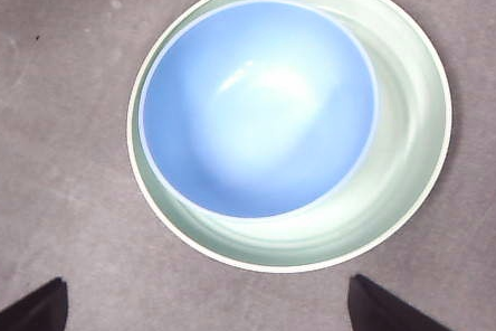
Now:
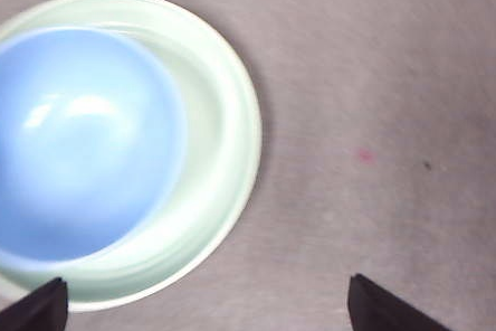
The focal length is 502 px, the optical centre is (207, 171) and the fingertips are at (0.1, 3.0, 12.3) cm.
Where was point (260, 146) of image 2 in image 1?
[443, 157]
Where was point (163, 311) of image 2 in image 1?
[305, 292]
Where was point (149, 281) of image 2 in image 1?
[298, 260]
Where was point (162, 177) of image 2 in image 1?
[344, 161]
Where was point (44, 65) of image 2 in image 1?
[246, 33]
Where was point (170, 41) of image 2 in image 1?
[368, 32]
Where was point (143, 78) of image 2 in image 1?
[342, 60]
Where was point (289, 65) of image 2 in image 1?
[491, 80]
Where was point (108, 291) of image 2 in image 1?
[258, 257]
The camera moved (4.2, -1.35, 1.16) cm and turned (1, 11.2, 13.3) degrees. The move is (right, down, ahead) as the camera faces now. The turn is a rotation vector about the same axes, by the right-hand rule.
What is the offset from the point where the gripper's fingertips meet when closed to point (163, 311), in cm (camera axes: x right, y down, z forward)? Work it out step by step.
Same point in image 1: (305, 292)
Lens distortion: small
Corrected for the turn = (305, 292) rotated by (-1, -11.2, -13.3) degrees = (232, 284)
Shift in x = 232 - 163 = 69 px
Pixels from centre = 232 - 207 = 25 px
Depth = (focal length * move right - pixels from centre * move ahead) / shift = (502 * 4.2 - 25 * 1.16) / 69 = (2108.4 - 29) / 69 = 2079.4 / 69 = 30.1 cm
Right of the camera = (x - centre x) * depth / focal length = (163 - 207) * 30.1 / 502 = -2.6 cm
Down from the camera = (y - centre y) * depth / focal length = (311 - 171) * 30.1 / 502 = 8.4 cm
From the fingertips = (right, down, depth) - fingertips = (-2.6, 8.4, 30.1) - (0.1, 3.0, 12.3) = (-2.7, 5.4, 17.8) cm
Would closing now pinch that exact spot? no
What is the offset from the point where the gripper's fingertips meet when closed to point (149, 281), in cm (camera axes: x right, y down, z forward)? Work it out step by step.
Same point in image 1: (298, 260)
Lens distortion: small
Corrected for the turn = (298, 260) rotated by (-1, -11.2, -13.3) degrees = (219, 255)
Shift in x = 219 - 149 = 70 px
Pixels from centre = 219 - 207 = 12 px
Depth = (focal length * move right - pixels from centre * move ahead) / shift = (502 * 4.2 - 12 * 1.16) / 70 = (2108.4 - 13.92) / 70 = 2094.48 / 70 = 29.9 cm
Right of the camera = (x - centre x) * depth / focal length = (149 - 207) * 29.9 / 502 = -3.5 cm
Down from the camera = (y - centre y) * depth / focal length = (281 - 171) * 29.9 / 502 = 6.6 cm
From the fingertips = (right, down, depth) - fingertips = (-3.5, 6.6, 29.9) - (0.1, 3.0, 12.3) = (-3.6, 3.6, 17.6) cm
Would closing now pinch that exact spot? no
